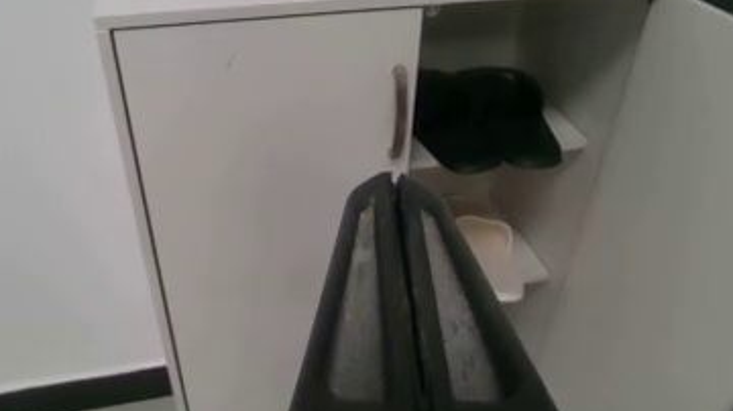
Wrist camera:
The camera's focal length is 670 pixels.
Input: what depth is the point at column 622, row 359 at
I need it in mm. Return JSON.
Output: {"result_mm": 705}
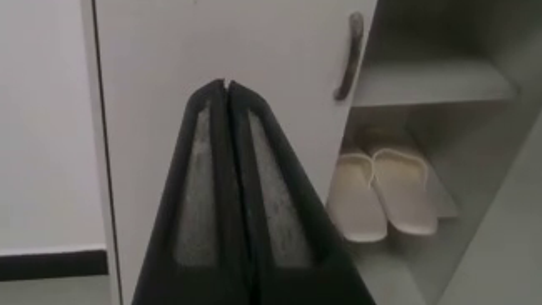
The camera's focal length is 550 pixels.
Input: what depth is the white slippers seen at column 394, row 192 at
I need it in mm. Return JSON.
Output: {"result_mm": 732}
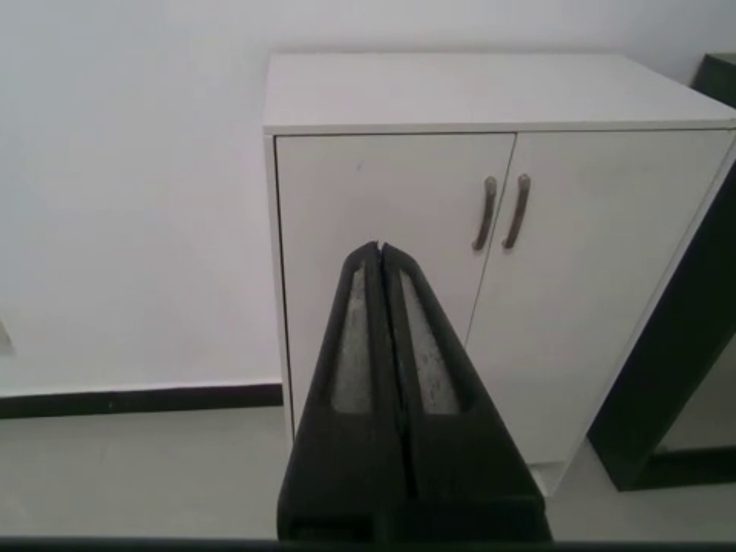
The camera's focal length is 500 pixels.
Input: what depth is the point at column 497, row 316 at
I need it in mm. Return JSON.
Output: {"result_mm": 598}
